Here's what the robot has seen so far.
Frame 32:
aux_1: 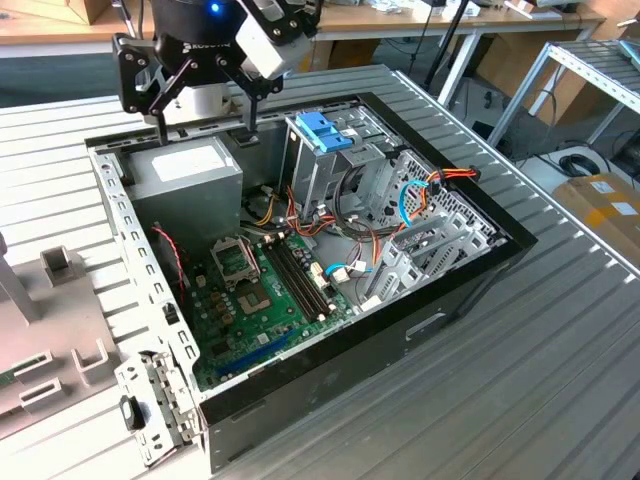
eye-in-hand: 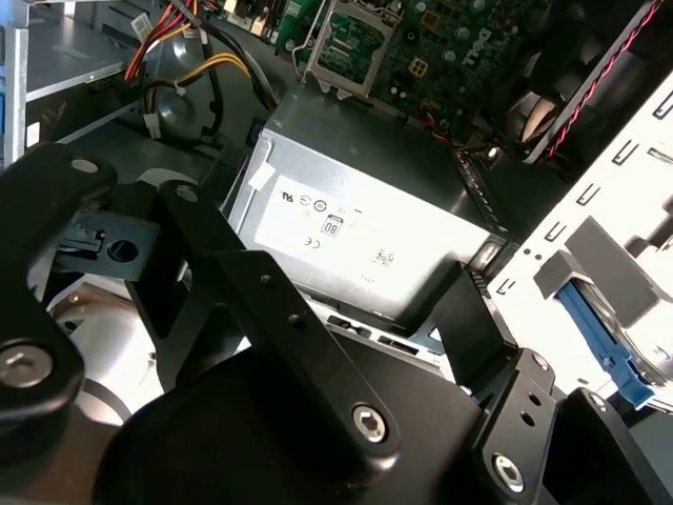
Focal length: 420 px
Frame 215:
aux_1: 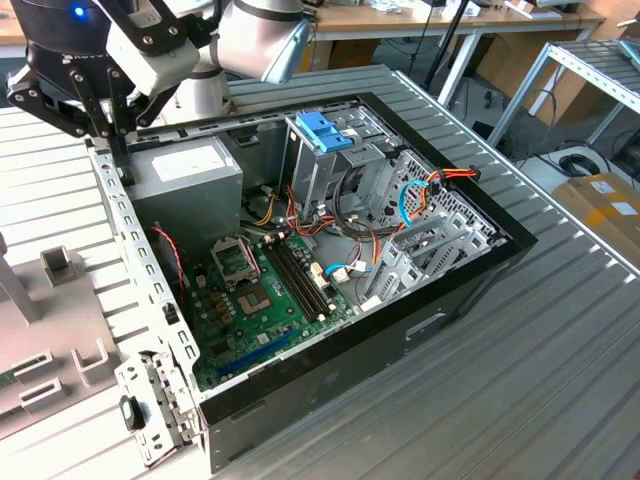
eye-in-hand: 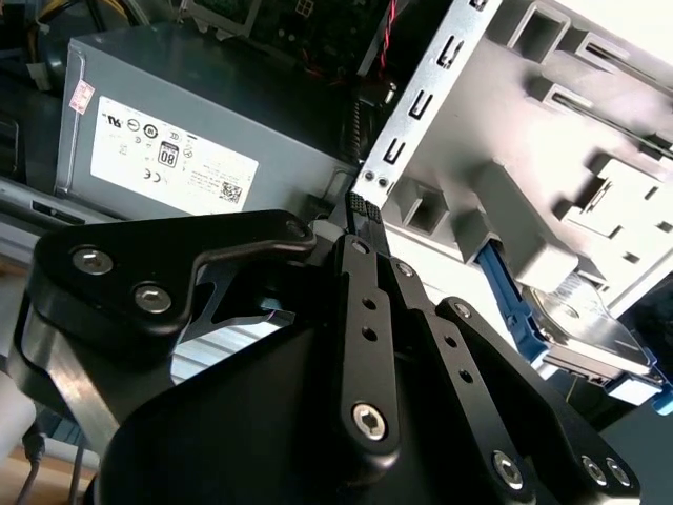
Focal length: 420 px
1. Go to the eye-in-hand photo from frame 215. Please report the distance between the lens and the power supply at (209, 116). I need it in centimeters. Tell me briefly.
Roughly 19.4 cm.
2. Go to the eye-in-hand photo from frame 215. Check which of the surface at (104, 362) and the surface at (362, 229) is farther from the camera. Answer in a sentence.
I'd go with the surface at (362, 229).
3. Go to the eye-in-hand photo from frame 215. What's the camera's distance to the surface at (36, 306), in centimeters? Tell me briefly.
Around 7.0 cm.
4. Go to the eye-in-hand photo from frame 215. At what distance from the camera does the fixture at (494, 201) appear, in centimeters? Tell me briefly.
Close to 32.8 cm.
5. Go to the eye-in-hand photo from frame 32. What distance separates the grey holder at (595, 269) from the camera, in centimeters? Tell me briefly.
32.0 cm from the camera.
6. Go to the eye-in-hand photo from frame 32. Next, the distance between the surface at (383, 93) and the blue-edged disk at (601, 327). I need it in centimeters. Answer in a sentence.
I'd say 25.2 cm.
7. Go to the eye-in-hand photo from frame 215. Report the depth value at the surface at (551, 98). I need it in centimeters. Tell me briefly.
Around 30.6 cm.
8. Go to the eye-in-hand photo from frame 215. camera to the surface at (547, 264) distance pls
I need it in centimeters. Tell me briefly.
About 24.4 cm from the camera.
